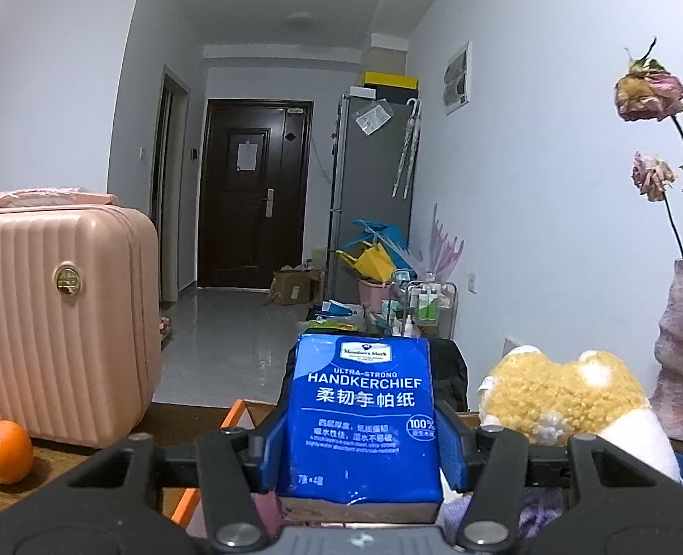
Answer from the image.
Q: How far is the spot at pixel (342, 239) from where the picture was taken? (in m)
A: ~2.94 m
Q: How far away from the viewer does the spot at pixel (446, 385) sit? (in m)
A: ~1.11 m
Q: Quick one: the spot at pixel (286, 145) or the spot at pixel (173, 57), which is farther out from the camera?
A: The spot at pixel (286, 145)
Q: between the spot at pixel (653, 325) and the spot at pixel (312, 171) which is further from camera
A: The spot at pixel (312, 171)
Q: How far from the camera would you say the spot at pixel (524, 108) is? (in m)
A: ~1.36 m
Q: Using depth, how far is the spot at pixel (312, 171) from the spot at pixel (173, 57)? (in m)
A: ~2.03 m
Q: I want to know how far the spot at pixel (446, 385) is from the spot at pixel (342, 239). (in m)
A: ~1.94 m
